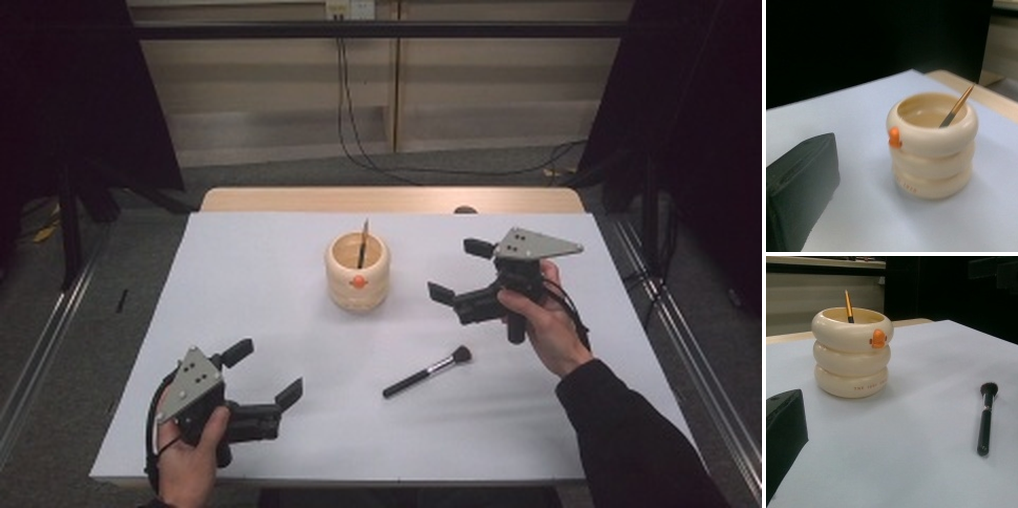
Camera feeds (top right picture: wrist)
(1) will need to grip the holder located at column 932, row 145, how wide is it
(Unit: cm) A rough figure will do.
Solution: ~9 centimeters
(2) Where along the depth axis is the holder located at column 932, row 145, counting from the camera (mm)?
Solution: ~219 millimeters
